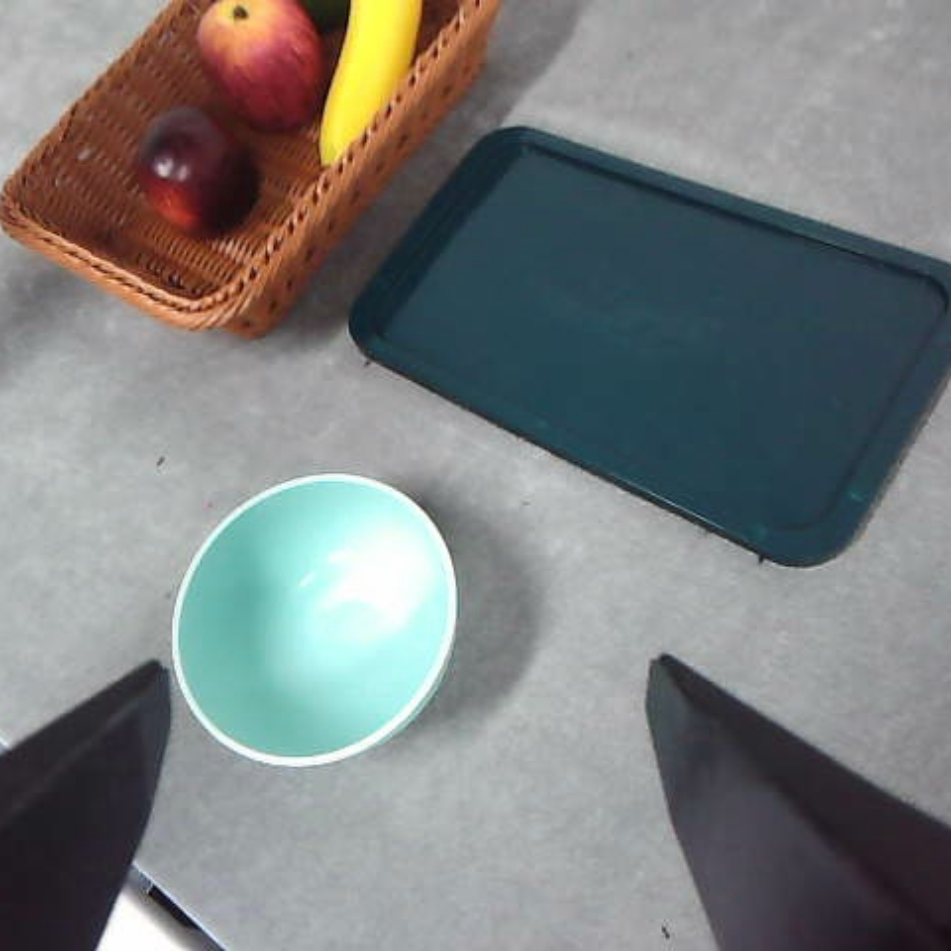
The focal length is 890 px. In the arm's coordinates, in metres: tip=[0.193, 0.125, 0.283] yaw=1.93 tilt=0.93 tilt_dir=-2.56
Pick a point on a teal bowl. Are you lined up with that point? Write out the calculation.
Teal bowl: at (316, 621)
Going straight down, the gripper lands at: (599, 881)
Gap right in the image ≈ -0.116 m
Gap up in the image ≈ 0.110 m
Image right, in the arm's axes = (cos(yaw), sin(yaw)) = (cos(1.93), sin(1.93)) = (-0.352, 0.936)
Image up, in the arm's axes = (-sin(yaw), cos(yaw)) = (-0.936, -0.352)
Move = gap right × image right + gap up × image up = -0.116 × (-0.352, 0.936) + 0.110 × (-0.936, -0.352) = (-0.062, -0.147) m
New position = tip + move = (0.193, 0.125) + (-0.062, -0.147) = (0.131, -0.022) m
Distance to move = √((-0.062)² + (-0.147)²) = 0.160 m
Lined up (within 0.02 m)? 0.160 ≥ 0.02, so no
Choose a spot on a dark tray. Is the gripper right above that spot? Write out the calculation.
Dark tray: at (670, 327)
Going straight down, the gripper lands at: (599, 881)
Gap right in the image ≈ 0.059 m
Gap up in the image ≈ 0.240 m
Image right, in the arm's axes = (cos(yaw), sin(yaw)) = (cos(1.93), sin(1.93)) = (-0.352, 0.936)
Image up, in the arm's axes = (-sin(yaw), cos(yaw)) = (-0.936, -0.352)
Move = gap right × image right + gap up × image up = 0.059 × (-0.352, 0.936) + 0.240 × (-0.936, -0.352) = (-0.245, -0.029) m
New position = tip + move = (0.193, 0.125) + (-0.245, -0.029) = (-0.052, 0.096) m
Distance to move = √((-0.245)² + (-0.029)²) = 0.247 m
Lined up (within 0.02 m)? 0.247 ≥ 0.02, so no
